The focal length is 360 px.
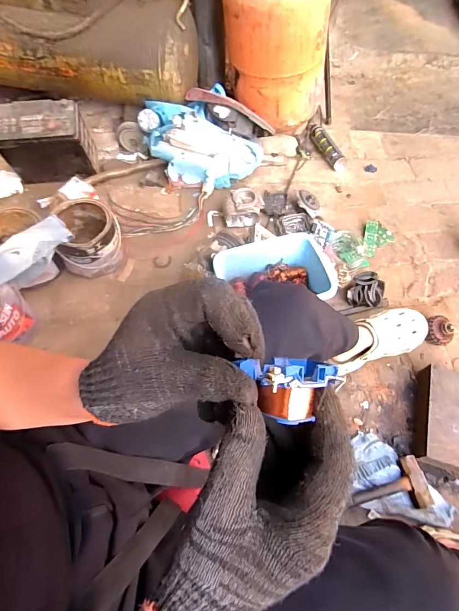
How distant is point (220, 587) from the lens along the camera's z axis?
7.04 inches

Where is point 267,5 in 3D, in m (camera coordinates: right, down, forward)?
(0.106, -0.794, 0.951)

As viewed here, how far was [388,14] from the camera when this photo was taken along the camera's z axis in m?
1.526

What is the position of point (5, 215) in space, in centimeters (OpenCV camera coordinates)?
(-55.8, -22.4, 94.7)

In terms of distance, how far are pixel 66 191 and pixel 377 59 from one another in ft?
4.344

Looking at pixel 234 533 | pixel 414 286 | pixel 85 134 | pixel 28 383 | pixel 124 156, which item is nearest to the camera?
pixel 234 533

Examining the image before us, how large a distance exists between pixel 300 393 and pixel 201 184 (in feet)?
3.503

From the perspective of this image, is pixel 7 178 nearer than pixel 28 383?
No

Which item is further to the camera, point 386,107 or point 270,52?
point 386,107

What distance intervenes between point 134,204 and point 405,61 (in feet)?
4.132

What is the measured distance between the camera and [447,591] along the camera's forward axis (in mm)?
336

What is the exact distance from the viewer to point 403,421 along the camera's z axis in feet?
2.687

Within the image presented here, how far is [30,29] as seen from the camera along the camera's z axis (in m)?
1.054

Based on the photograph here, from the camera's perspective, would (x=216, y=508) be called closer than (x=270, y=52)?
Yes

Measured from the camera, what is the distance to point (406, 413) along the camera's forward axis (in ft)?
2.698

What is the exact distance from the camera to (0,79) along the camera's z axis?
1194 mm

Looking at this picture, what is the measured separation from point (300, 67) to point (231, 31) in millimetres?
226

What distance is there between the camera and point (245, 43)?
1057 mm

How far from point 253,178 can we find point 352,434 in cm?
86.2

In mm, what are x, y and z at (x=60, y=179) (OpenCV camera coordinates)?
(-547, -410, 1221)

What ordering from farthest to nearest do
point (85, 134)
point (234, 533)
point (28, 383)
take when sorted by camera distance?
point (85, 134), point (28, 383), point (234, 533)

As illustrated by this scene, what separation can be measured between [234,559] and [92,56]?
1.300m

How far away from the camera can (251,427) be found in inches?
7.57
